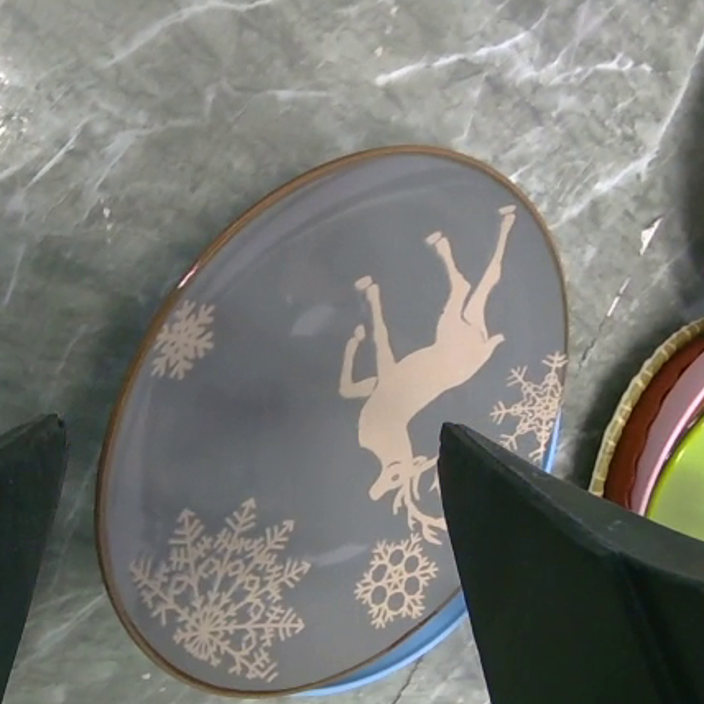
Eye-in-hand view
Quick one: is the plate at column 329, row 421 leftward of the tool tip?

no

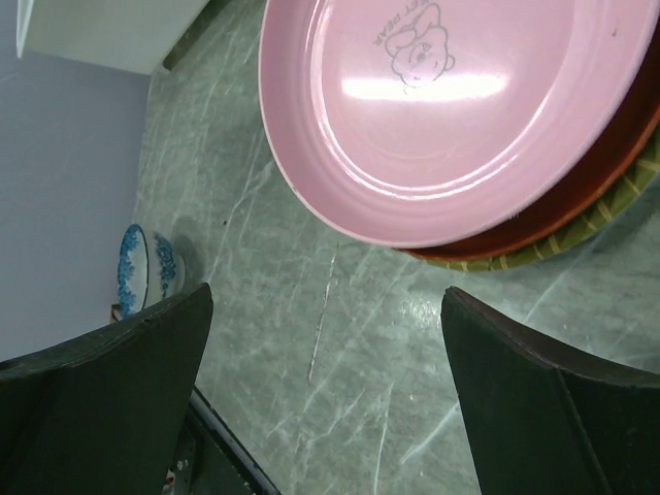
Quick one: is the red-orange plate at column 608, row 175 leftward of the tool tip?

no

